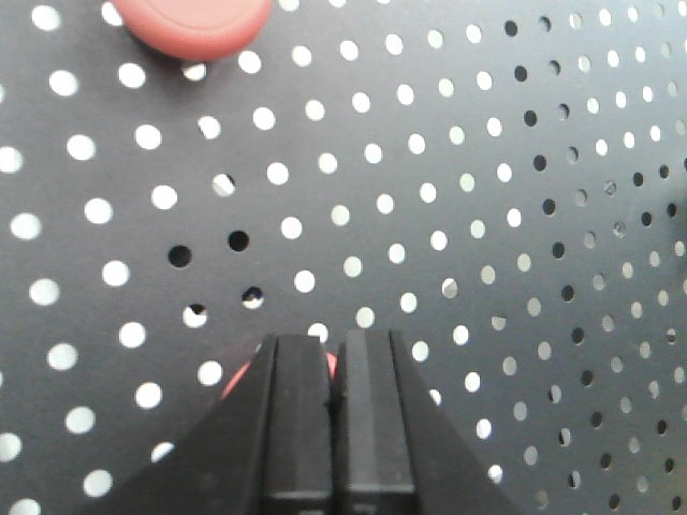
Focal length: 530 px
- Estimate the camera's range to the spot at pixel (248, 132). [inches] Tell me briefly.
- 6.0 in or so.
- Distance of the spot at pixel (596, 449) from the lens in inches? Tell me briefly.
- Somewhere near 7.9 in.
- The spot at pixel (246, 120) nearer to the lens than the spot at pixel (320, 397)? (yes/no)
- No.
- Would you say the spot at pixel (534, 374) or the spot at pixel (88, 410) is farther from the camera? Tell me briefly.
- That's the spot at pixel (534, 374).
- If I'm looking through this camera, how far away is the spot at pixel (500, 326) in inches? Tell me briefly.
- Around 7.3 in.
